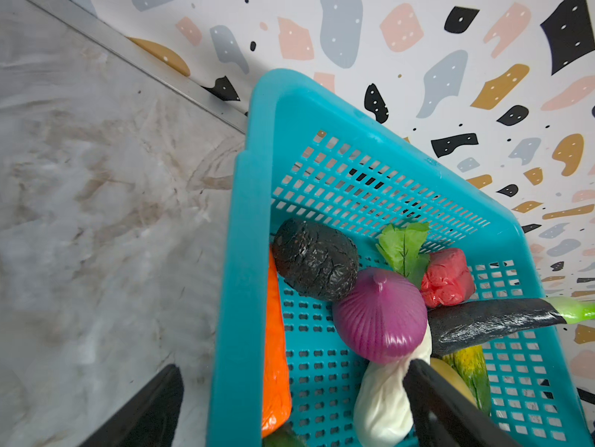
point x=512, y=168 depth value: 12in
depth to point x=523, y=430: 10in
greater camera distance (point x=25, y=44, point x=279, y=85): point x=25, y=44
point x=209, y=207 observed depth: 8in
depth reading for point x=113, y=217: 6in
